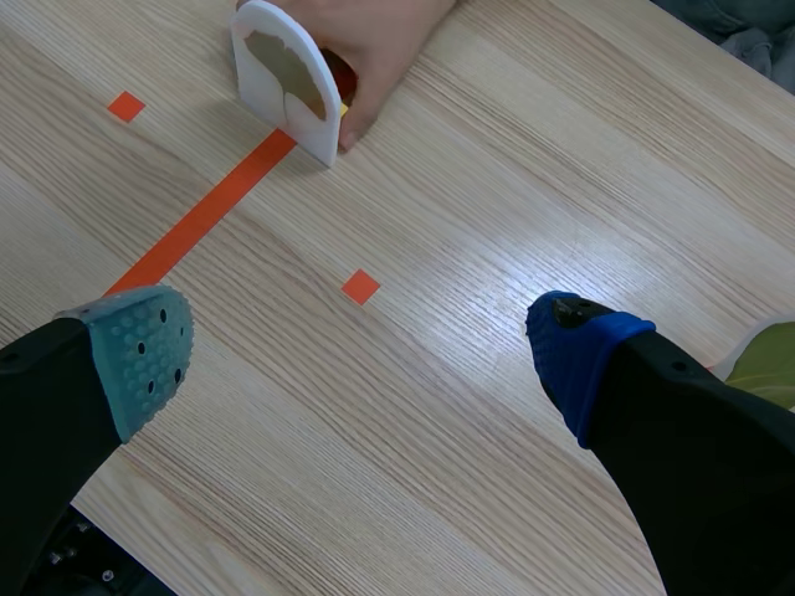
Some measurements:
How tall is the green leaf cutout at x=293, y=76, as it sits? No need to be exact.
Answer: 8 cm
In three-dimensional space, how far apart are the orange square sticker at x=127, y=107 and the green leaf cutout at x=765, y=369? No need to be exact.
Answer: 47 cm
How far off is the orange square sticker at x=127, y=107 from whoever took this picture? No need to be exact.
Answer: 36 cm
